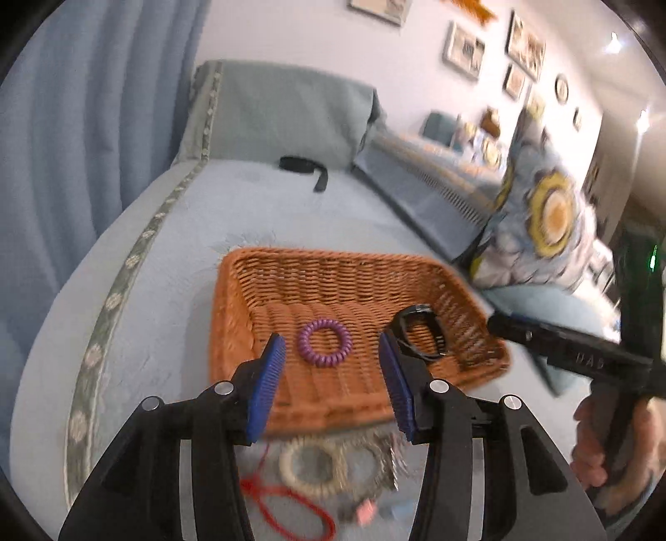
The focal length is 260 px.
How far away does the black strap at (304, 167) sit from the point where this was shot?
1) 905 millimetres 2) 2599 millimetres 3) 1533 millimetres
1) 905 millimetres
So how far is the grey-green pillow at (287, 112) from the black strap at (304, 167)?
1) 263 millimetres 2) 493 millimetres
1) 263 millimetres
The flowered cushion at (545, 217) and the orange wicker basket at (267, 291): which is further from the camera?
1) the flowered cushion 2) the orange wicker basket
1) the flowered cushion
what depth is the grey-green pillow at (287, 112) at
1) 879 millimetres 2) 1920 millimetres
1) 879 millimetres
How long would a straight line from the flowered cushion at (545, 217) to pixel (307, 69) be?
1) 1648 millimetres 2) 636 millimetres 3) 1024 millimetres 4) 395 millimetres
3) 1024 millimetres
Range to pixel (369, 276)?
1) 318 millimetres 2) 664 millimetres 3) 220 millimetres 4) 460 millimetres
1) 318 millimetres
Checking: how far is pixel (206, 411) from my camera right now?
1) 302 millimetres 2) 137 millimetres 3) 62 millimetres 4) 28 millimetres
3) 62 millimetres
